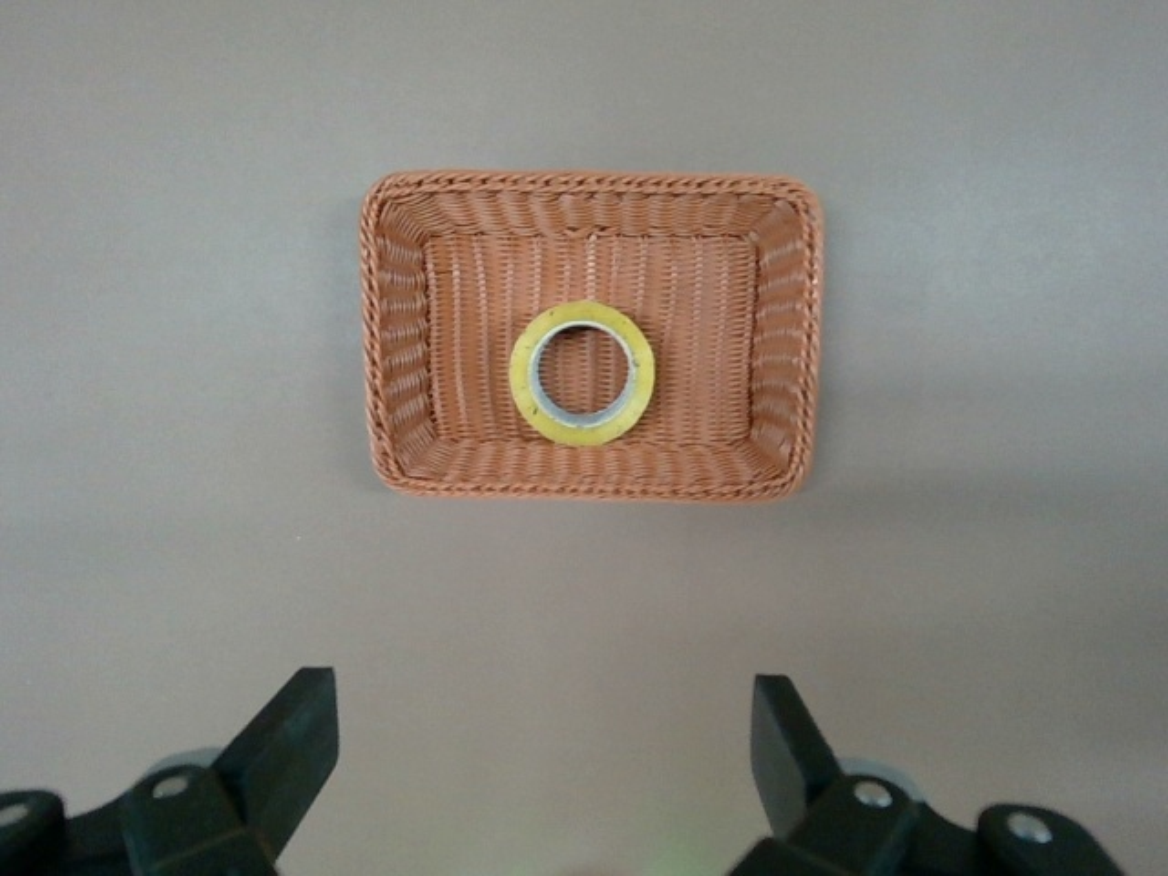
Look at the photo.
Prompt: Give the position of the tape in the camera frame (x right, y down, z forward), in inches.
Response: -0.3, -0.5, 21.9

